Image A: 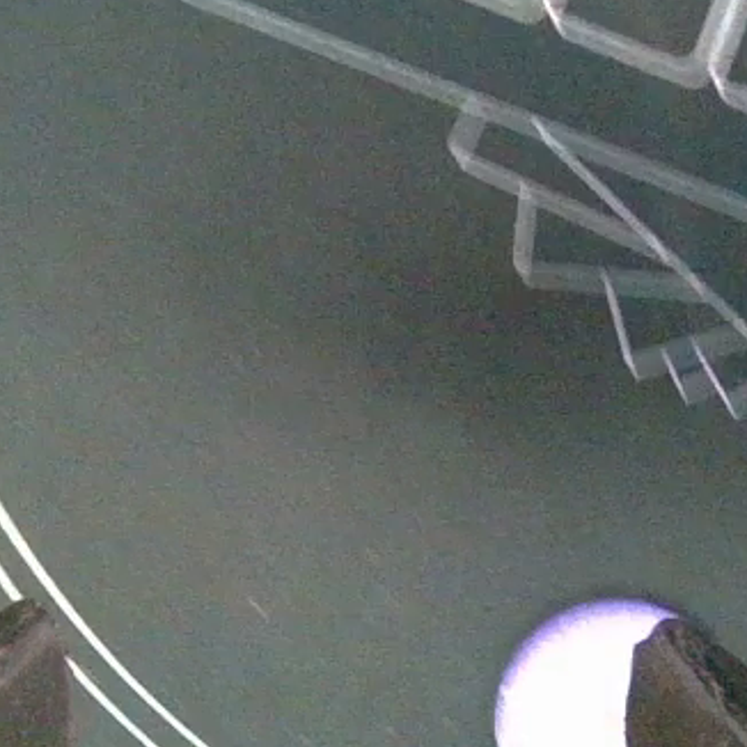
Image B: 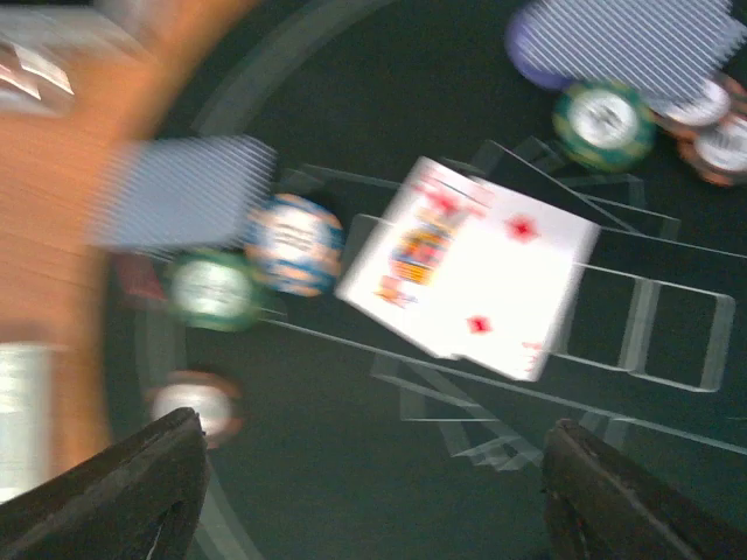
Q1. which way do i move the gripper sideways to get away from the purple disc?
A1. Left.

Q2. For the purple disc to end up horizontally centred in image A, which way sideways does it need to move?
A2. Left.

